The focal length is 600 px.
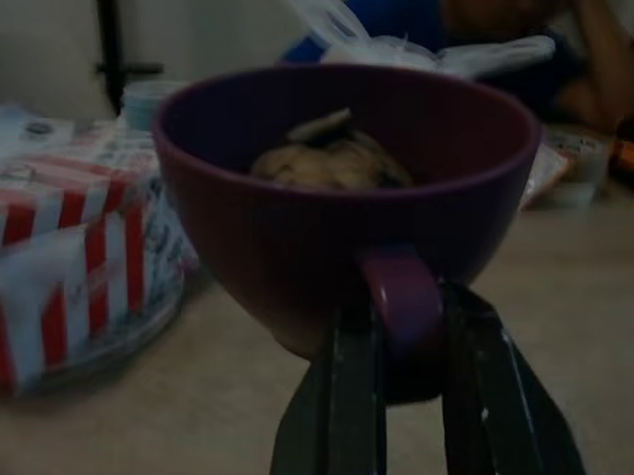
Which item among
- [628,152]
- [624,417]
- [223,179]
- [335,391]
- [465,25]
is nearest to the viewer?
[335,391]

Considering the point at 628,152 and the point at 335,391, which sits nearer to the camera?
the point at 335,391

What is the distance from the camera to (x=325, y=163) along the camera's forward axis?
160 mm

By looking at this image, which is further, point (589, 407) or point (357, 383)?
point (589, 407)

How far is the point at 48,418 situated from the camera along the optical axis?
0.322 meters

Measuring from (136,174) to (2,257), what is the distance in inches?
3.77

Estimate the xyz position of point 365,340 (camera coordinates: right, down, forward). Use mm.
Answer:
(7, 15, 84)

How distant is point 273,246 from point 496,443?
0.182 ft

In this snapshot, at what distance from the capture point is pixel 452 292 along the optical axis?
95 millimetres

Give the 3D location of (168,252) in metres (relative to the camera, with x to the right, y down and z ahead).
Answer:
(-0.098, 0.010, 0.403)

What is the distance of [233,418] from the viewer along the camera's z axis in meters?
0.324

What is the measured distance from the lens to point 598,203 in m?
0.622

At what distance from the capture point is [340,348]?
8.3cm

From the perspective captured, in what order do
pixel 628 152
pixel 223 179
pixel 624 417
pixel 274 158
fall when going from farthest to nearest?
pixel 628 152
pixel 624 417
pixel 274 158
pixel 223 179

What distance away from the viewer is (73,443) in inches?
12.11

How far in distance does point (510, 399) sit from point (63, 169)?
0.358 metres

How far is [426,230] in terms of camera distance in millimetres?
106

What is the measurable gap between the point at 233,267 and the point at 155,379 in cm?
25.4

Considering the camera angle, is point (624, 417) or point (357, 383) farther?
point (624, 417)

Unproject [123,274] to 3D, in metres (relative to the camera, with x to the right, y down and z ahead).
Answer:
(-0.116, 0.022, 0.369)

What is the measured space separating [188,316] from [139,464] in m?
0.123

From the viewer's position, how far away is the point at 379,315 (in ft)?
0.299

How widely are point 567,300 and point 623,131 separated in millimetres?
301
